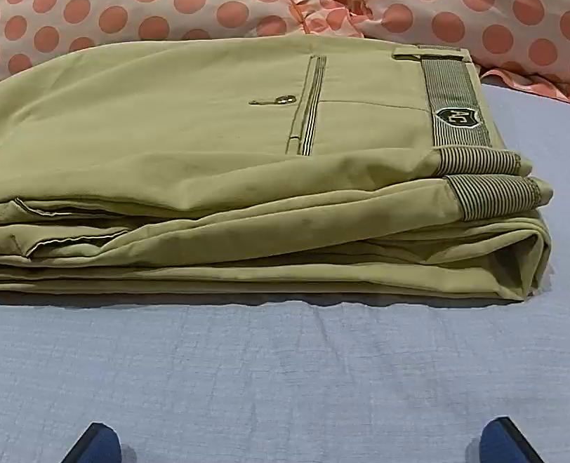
The estimated depth of pixel (181, 2) from the camera is 35 centimeters.
The estimated depth of pixel (222, 186) from the camera is 15 centimeters.
The estimated depth of pixel (29, 243) from the camera is 14 centimeters.
The estimated depth of pixel (34, 187) from the camera is 14 centimeters.
The estimated depth of pixel (438, 259) from the camera is 15 centimeters.
The estimated depth of pixel (8, 445) from the camera is 11 centimeters.
Along the camera's viewing axis, pixel (103, 294) is 16 centimeters out.
The Euclidean distance from pixel (8, 445) to pixel (438, 259) measures 16 centimeters.
